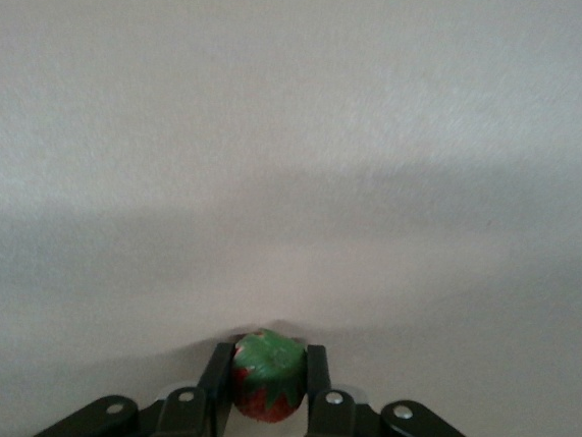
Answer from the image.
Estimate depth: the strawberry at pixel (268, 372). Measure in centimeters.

13.8 cm

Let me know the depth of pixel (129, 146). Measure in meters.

0.151 m

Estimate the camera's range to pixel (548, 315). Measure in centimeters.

17.6 cm

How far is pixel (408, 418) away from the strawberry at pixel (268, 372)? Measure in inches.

2.0 in

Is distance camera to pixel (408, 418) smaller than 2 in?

no

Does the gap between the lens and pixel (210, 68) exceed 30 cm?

no

